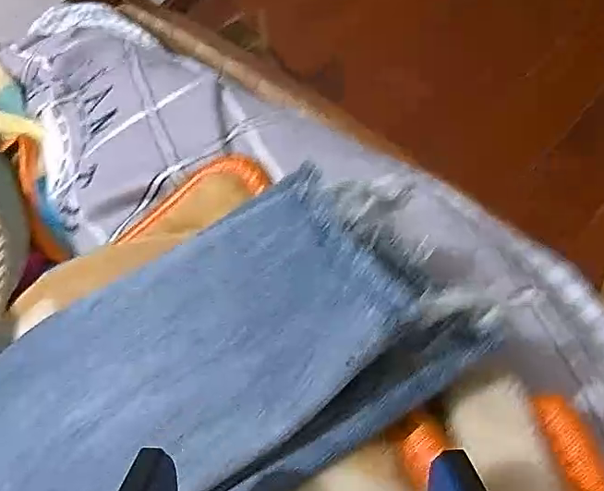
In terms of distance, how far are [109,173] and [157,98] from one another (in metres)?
0.06

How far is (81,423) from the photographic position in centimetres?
19.4

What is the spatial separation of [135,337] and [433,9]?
103.3 cm

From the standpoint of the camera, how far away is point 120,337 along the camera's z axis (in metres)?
0.21

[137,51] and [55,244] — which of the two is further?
[137,51]

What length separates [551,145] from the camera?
2.551ft

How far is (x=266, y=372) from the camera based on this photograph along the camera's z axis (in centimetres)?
16.4

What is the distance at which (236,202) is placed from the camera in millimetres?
281

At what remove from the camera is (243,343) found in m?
0.18

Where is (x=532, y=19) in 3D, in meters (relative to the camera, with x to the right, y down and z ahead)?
(0.403, -0.412, 0.905)

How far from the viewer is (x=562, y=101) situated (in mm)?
799

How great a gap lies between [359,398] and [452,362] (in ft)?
0.09

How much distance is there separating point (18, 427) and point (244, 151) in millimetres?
181

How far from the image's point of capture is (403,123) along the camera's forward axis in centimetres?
95.1

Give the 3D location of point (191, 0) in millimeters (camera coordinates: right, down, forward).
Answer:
(-325, -744, 1589)

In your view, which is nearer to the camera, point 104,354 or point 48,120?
point 104,354

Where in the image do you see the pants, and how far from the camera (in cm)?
[150,361], 19.3 cm
